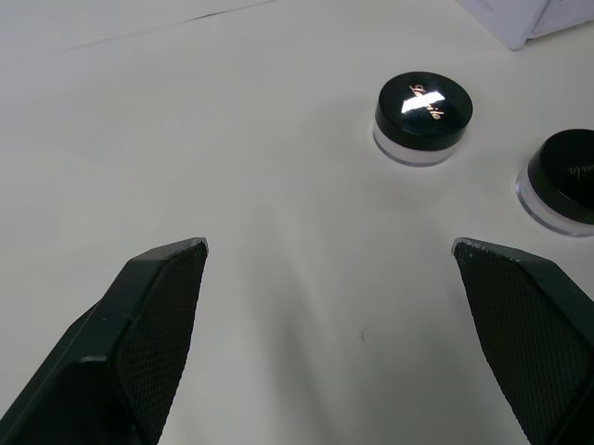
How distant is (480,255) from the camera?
0.087 m

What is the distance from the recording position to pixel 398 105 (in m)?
0.202

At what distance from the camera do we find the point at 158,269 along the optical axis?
0.071 meters

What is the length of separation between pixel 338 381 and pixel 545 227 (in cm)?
13.1

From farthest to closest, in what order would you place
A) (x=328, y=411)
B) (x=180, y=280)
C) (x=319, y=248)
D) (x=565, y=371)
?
(x=319, y=248) → (x=328, y=411) → (x=180, y=280) → (x=565, y=371)

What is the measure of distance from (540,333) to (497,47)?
265mm

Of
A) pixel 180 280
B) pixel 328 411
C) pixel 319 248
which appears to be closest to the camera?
pixel 180 280

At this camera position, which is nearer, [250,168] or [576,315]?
[576,315]

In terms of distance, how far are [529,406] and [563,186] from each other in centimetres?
14.2

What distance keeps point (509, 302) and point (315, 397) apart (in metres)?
0.099

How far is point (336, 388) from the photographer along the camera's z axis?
5.90 inches

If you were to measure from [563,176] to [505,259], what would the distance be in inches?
5.22

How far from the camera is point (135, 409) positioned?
60 mm

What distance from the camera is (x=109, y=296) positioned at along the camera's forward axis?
6.5cm

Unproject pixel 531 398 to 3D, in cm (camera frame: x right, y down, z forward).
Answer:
(4.5, 3.4, 6.9)

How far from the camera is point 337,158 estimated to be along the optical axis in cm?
21.4

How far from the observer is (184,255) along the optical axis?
0.084 m

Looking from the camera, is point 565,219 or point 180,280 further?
point 565,219

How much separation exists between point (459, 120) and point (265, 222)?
0.388ft

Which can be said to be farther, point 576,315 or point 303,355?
point 303,355

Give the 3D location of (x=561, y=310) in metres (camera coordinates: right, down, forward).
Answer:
(0.045, 0.015, 0.061)

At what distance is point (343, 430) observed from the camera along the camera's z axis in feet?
0.462

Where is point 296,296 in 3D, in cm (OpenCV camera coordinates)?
(0.0, 3.5, 17.2)
